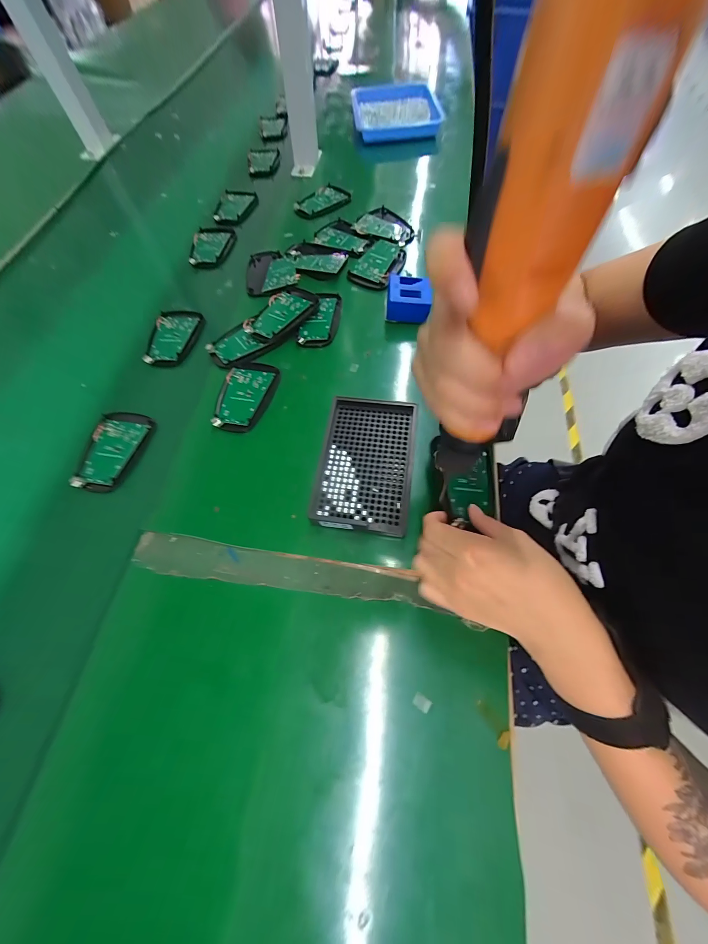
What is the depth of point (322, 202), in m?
0.52
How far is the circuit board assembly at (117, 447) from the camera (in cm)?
34.9
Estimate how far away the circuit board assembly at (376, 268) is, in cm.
45.4
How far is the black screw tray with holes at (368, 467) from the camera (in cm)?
31.3
